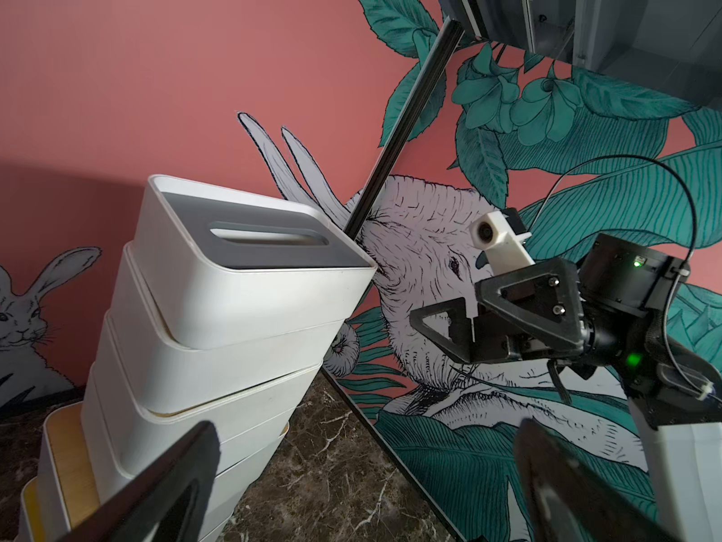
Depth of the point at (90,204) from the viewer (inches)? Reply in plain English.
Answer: The point at (90,204) lies at roughly 17.8 inches from the camera.
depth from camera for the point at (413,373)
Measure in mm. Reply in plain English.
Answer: The camera sees the point at (413,373) at a depth of 847 millimetres.
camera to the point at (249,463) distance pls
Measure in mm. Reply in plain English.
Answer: Relative to the camera, the point at (249,463) sits at a depth of 361 millimetres.
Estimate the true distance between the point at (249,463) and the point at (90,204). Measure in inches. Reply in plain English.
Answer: Between the point at (249,463) and the point at (90,204), the distance is 16.5 inches.
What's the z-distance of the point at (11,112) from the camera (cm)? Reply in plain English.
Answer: Relative to the camera, the point at (11,112) sits at a depth of 35.2 centimetres.
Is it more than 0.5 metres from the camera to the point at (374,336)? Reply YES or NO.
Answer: YES
